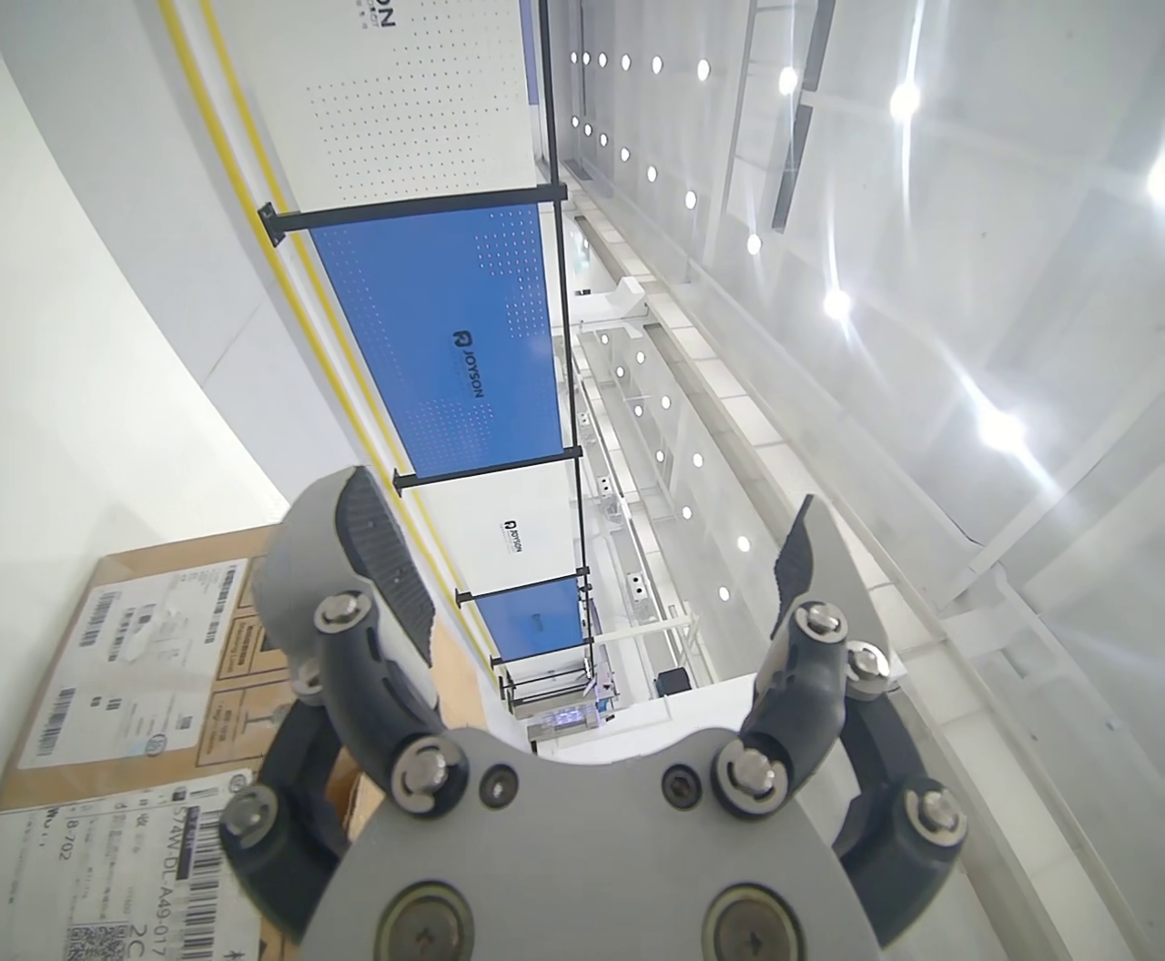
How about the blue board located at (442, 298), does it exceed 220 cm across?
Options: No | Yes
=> No
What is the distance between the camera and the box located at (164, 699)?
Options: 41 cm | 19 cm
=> 19 cm
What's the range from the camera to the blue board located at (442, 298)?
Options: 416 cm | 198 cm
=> 198 cm
